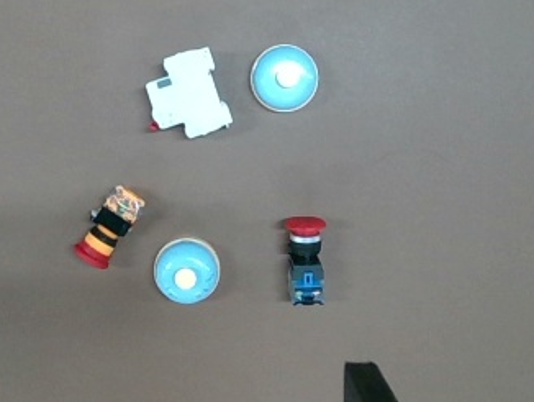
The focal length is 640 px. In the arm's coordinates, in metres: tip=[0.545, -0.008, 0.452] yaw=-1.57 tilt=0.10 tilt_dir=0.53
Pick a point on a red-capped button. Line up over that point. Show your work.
Red-capped button: at (302, 225)
Where the gripper would land: (207, 193)
Offset right in the image: about 0.088 m
Offset up in the image: about -0.028 m
Image right, in the arm's axes = (cos(yaw), sin(yaw)) = (cos(-1.57), sin(-1.57)) = (0.001, -1.000)
Image up, in the arm's axes = (-sin(yaw), cos(yaw)) = (1.000, 0.001)
Move = offset right * image right + offset up * image up = 0.088 * (0.001, -1.000) + (-0.028) * (1.000, 0.001) = (-0.028, -0.088) m
Goal = tip + move = (0.545, -0.008) + (-0.028, -0.088) = (0.517, -0.096) m
Length of the move = sqrt((-0.028)^2 + (-0.088)^2) = 0.092 m
Lined up before the move (within 0.02 m)? 0.092 >= 0.02, so no
